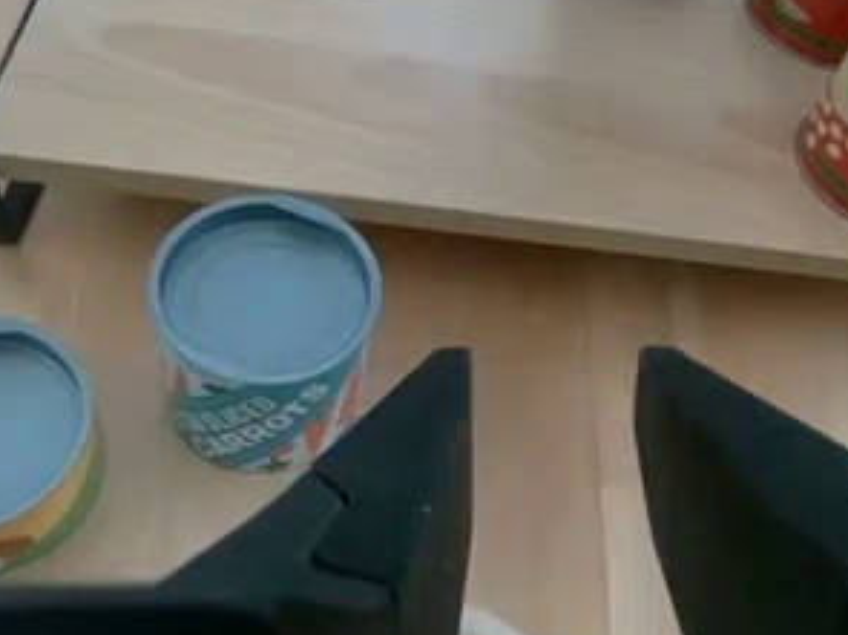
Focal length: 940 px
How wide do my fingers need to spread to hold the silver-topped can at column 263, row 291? 5.6 cm
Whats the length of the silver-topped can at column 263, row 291 8.2 cm
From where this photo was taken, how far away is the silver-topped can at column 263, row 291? 26.8 cm
